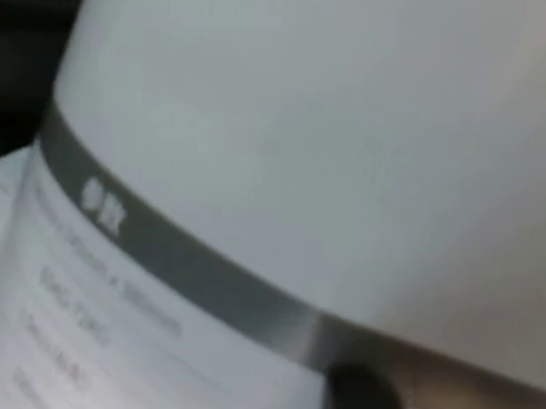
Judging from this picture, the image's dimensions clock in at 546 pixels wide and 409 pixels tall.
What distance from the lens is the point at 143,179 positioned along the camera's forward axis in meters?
0.140

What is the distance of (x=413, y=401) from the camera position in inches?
5.05

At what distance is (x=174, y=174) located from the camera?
136mm

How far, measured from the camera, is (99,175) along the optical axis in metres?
0.146

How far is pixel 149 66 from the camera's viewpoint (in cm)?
13.9

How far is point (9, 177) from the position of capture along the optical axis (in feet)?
1.117

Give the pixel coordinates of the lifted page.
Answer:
[397, 38]

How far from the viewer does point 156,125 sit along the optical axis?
0.138m

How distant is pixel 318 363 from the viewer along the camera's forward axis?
13.1 centimetres
